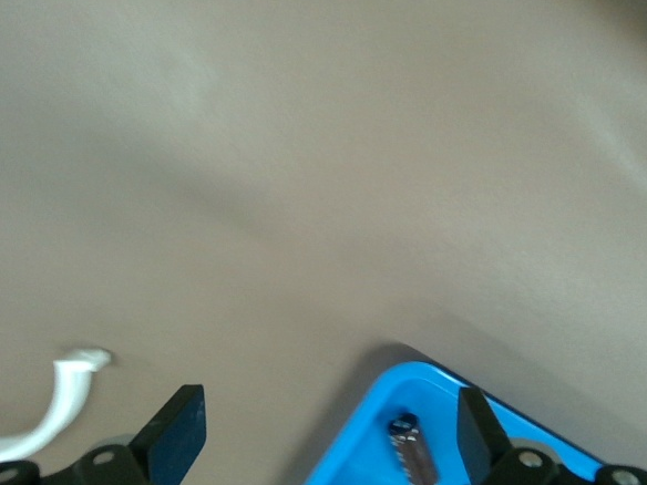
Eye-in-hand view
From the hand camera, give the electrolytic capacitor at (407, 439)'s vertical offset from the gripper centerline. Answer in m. down 0.118m
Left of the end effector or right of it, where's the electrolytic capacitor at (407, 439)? right
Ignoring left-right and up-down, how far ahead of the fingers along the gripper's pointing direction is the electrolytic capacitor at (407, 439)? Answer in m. approx. 0.189m
